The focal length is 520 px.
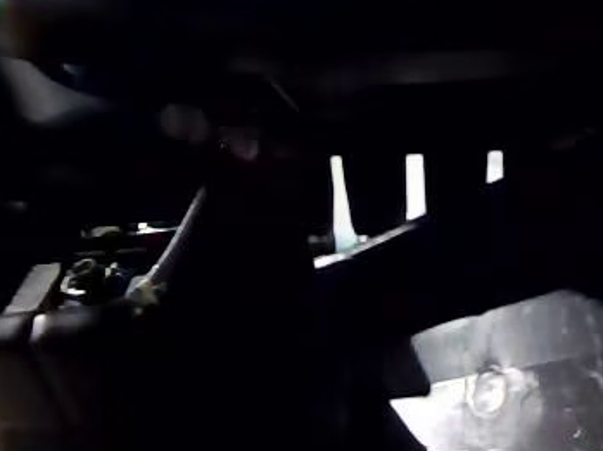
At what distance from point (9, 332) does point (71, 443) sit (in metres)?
0.01

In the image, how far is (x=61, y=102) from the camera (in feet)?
0.19

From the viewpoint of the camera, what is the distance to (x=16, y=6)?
0.05 meters

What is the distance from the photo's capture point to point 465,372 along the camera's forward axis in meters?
0.10

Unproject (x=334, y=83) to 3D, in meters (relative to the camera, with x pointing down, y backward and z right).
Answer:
(-0.014, -0.052, 0.003)

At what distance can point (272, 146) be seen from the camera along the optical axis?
6.3 cm

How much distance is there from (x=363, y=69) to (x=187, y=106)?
0.02 m

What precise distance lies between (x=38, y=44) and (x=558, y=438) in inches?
3.64

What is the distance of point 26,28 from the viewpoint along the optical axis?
0.160ft

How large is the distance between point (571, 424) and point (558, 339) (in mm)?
18

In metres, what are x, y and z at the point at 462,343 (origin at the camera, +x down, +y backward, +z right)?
(0.022, -0.092, 0.029)

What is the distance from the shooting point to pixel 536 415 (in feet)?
0.29

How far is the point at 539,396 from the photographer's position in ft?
0.30

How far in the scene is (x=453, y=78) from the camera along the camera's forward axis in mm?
52

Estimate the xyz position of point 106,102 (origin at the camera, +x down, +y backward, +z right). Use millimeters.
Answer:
(-12, -56, -20)

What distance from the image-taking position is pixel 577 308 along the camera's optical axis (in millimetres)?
101
